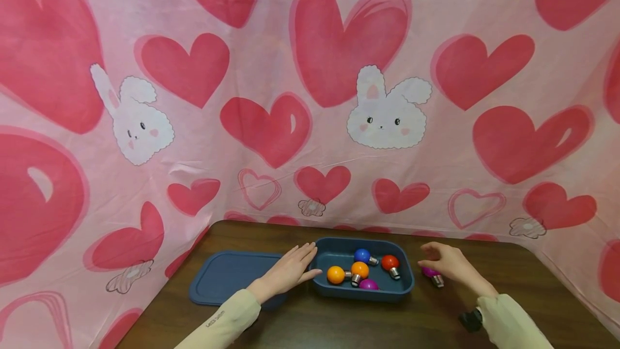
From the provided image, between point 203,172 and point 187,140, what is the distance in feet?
0.331

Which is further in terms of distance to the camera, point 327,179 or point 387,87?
point 327,179

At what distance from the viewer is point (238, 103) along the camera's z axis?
54.6 centimetres

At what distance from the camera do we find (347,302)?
526mm

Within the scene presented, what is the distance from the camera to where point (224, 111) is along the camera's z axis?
554 mm

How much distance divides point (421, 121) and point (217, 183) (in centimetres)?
56.8

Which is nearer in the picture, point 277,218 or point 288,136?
point 288,136

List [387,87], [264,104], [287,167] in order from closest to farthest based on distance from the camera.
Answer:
[387,87] < [264,104] < [287,167]

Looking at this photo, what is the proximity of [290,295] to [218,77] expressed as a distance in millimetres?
575

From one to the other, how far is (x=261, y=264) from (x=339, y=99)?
0.526 m

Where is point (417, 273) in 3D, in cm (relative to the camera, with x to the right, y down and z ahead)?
(28.4, 29.5, 59.6)

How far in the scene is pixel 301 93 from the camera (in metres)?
0.517

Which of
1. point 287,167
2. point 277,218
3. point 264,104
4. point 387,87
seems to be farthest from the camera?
point 277,218

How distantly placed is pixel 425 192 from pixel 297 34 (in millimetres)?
535

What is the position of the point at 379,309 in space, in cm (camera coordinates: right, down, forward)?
(15.4, 33.8, 50.4)

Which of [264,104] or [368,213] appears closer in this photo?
[264,104]

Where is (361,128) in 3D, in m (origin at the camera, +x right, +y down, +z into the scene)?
(0.122, -0.120, 0.545)

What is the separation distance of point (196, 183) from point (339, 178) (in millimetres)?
391

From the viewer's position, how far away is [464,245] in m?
0.741

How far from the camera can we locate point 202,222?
669 mm

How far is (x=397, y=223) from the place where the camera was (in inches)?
27.68

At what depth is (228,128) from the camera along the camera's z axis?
0.584m

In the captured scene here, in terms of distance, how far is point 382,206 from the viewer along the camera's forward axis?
658 mm
